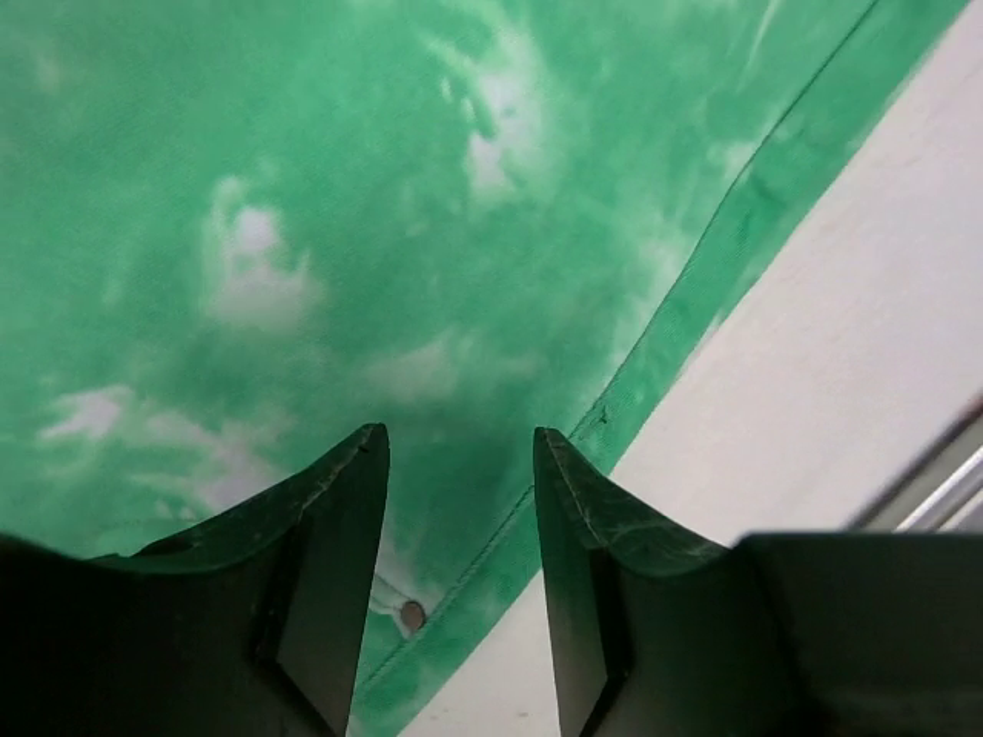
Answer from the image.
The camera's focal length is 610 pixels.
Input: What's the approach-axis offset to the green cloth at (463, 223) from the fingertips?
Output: Roughly 0.040 m ahead of the tips.
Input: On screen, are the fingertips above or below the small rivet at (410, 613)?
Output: The fingertips appear above the small rivet at (410, 613) in the image.
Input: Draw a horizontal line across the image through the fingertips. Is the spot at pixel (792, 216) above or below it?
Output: The spot at pixel (792, 216) appears above the fingertips in the image.
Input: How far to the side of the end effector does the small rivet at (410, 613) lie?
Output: Roughly 0.016 m left.
